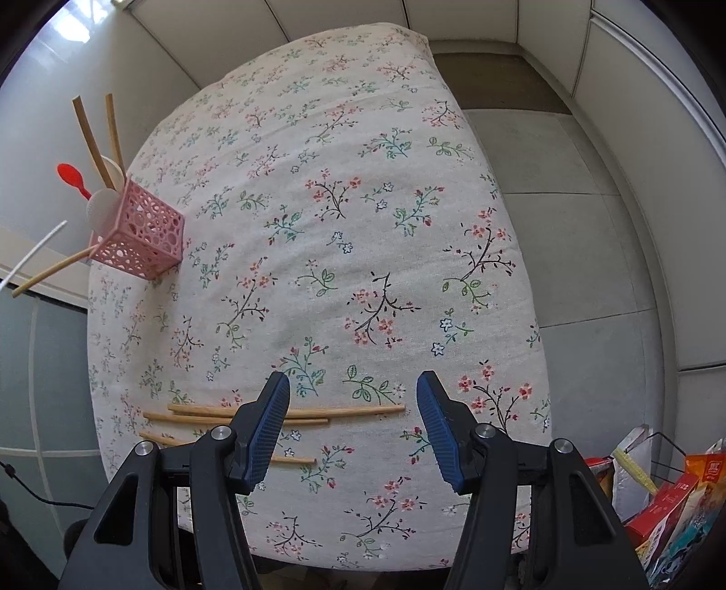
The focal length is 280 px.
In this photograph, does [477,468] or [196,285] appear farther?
[196,285]

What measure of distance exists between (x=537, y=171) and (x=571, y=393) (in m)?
0.507

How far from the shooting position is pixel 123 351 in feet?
0.925

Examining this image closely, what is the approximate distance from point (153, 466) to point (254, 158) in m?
0.329

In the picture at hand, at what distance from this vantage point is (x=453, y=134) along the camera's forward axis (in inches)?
8.61

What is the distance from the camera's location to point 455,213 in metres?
0.203

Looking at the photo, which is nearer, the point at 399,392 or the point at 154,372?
the point at 399,392

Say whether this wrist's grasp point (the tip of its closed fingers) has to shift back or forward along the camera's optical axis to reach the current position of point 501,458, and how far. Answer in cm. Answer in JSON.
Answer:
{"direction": "back", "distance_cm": 6.8}

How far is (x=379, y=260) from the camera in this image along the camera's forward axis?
0.700 ft

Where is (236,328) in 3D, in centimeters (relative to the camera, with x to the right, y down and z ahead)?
(-10.7, 1.9, 23.6)

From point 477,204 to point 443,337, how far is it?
0.112 m

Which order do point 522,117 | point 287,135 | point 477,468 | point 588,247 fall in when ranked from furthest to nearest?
point 522,117, point 588,247, point 287,135, point 477,468

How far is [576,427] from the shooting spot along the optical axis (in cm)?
38.2

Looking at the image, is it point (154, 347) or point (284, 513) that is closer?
point (284, 513)

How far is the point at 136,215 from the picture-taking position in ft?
0.698

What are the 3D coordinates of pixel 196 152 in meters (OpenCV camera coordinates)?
(-0.246, -0.241, 0.335)

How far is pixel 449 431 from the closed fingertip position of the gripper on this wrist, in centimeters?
5.9

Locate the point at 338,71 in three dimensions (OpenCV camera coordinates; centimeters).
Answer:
(-2.3, -33.9, 29.5)

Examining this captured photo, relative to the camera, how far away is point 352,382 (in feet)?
0.653

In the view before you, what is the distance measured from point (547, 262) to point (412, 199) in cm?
42.8

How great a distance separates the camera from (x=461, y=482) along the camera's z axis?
6.1cm

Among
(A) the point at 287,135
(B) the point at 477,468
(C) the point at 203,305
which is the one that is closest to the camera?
(B) the point at 477,468

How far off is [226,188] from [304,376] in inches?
9.32

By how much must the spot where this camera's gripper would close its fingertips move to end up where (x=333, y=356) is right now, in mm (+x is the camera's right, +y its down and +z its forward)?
(-17, 0, 78)

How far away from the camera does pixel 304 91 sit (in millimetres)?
298

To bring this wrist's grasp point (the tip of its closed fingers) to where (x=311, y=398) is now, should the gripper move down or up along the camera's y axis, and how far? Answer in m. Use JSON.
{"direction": "down", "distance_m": 0.034}

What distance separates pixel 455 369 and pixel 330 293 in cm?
11.1
